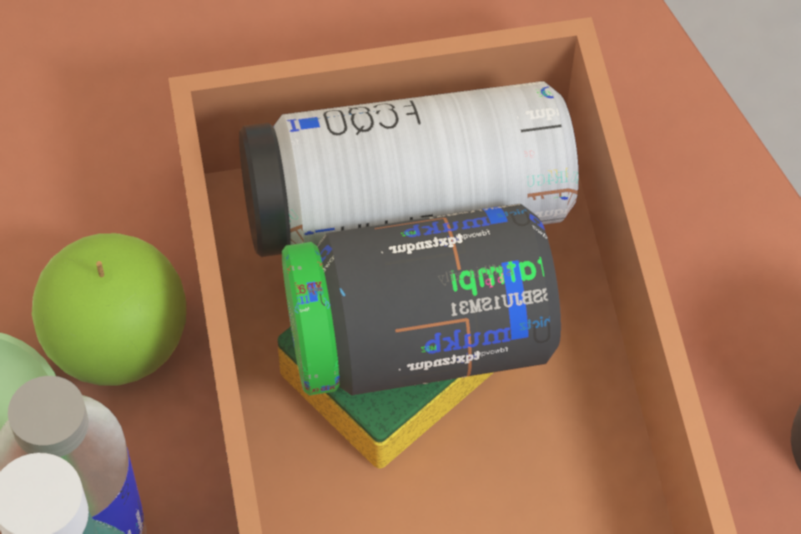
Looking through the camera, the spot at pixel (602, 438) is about 94.4 centimeters away.
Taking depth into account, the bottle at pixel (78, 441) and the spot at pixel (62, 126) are 25.9 centimeters apart.
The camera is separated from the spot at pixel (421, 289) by 86.2 centimeters.
